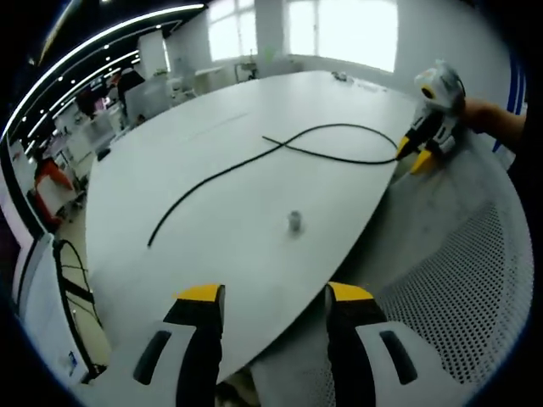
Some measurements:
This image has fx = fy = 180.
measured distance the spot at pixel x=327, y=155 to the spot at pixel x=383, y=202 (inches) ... 6.9
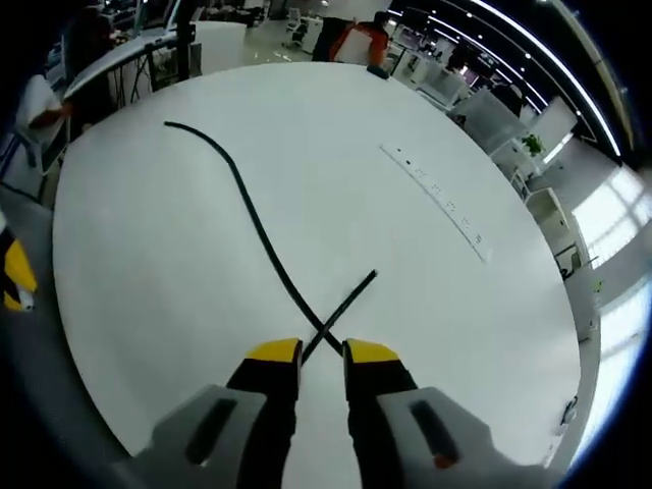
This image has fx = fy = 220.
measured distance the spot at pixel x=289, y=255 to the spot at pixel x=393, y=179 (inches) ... 8.4
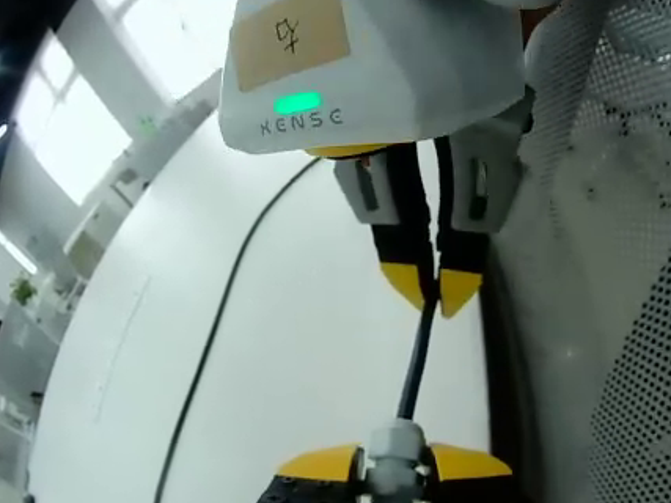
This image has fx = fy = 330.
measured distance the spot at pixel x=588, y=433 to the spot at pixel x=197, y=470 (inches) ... 12.7
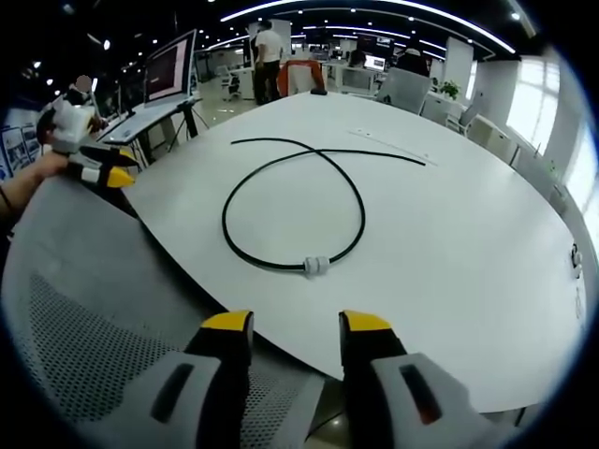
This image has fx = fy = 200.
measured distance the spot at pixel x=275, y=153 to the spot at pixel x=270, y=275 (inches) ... 12.4
